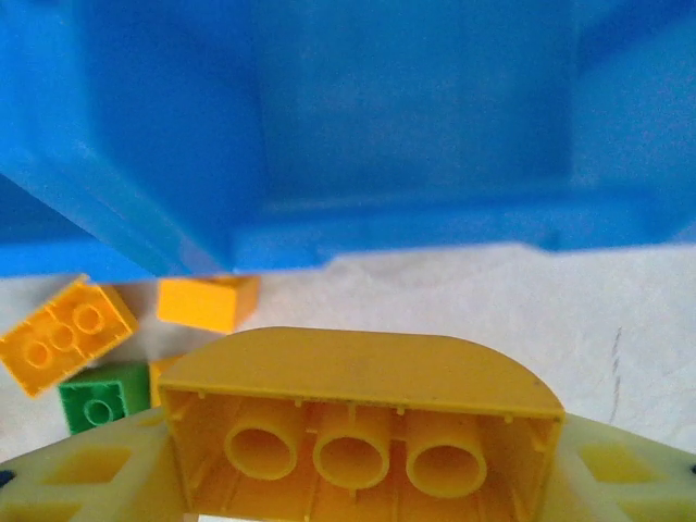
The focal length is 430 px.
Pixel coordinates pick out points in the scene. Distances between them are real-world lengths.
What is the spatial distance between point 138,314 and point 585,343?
0.678 feet

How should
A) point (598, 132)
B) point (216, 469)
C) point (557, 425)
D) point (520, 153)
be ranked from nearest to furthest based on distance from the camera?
point (557, 425) → point (216, 469) → point (598, 132) → point (520, 153)

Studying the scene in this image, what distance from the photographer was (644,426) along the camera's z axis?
0.191 meters

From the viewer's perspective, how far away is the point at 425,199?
17.5cm

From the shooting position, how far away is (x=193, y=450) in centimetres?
7.5

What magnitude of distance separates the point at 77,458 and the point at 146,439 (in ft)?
0.033

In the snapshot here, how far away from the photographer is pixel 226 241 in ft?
0.440

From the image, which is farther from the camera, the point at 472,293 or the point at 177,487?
the point at 472,293

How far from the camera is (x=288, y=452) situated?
77mm

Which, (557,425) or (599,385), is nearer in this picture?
(557,425)

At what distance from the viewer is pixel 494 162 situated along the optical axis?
0.173 m

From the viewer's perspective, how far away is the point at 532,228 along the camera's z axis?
0.126m

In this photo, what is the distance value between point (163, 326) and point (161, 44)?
5.39 inches

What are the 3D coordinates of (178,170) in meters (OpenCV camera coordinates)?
(-0.042, -0.024, 0.110)

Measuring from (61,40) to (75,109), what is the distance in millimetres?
12

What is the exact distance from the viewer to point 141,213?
3.92 inches

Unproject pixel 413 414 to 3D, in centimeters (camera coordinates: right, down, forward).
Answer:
(1.2, 2.5, 7.1)

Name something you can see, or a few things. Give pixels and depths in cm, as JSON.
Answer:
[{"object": "yellow lego", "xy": [359, 419], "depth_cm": 6.9}]
